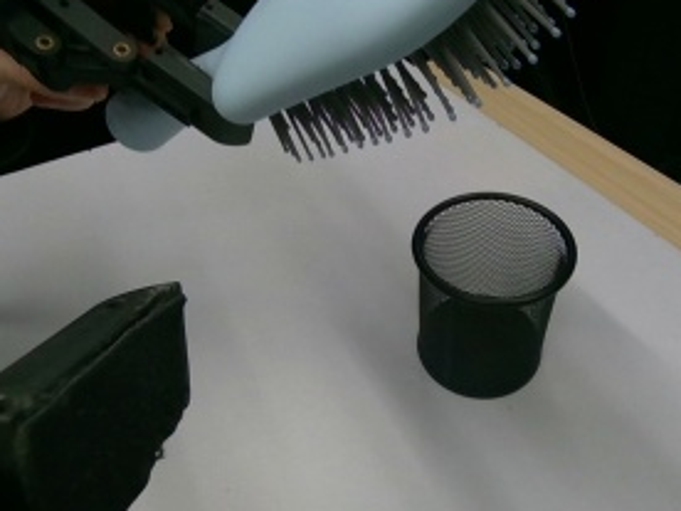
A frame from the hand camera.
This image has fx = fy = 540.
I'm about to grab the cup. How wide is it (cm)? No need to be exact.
7 cm.
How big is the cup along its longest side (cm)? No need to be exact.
13 cm.
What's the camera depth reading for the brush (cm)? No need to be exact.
13 cm.
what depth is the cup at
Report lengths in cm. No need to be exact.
33 cm.
